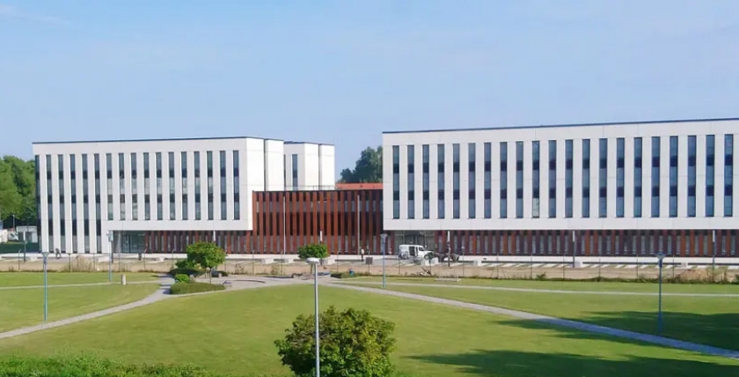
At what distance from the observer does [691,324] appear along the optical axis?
41.7m

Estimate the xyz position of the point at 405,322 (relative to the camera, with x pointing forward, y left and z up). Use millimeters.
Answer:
(42719, -2044, -7696)

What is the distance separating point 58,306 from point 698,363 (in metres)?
40.8

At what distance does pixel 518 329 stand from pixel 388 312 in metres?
9.58

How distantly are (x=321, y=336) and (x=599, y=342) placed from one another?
1782cm

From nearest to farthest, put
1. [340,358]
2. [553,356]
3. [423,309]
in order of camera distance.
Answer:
[340,358], [553,356], [423,309]

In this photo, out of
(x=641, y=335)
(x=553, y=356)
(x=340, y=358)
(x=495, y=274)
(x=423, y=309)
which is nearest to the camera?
(x=340, y=358)

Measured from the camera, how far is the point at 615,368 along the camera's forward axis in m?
30.1

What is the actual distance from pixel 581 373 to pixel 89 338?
24.6 meters

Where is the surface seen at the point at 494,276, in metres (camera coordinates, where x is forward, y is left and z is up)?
(68.38, -11.51, -8.04)

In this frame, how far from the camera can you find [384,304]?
1992 inches

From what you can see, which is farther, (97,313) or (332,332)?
(97,313)

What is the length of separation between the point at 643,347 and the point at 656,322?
732cm

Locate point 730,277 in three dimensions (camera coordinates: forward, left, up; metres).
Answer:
(62.81, -30.46, -7.53)

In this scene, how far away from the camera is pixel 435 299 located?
174 ft

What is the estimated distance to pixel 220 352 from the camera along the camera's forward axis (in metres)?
33.9

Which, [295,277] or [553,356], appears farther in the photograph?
[295,277]

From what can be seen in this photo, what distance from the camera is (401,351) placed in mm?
34312

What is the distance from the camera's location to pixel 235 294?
187ft

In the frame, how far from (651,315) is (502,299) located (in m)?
11.3

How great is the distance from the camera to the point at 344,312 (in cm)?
2572

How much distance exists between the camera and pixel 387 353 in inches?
984

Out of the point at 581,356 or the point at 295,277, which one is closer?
the point at 581,356
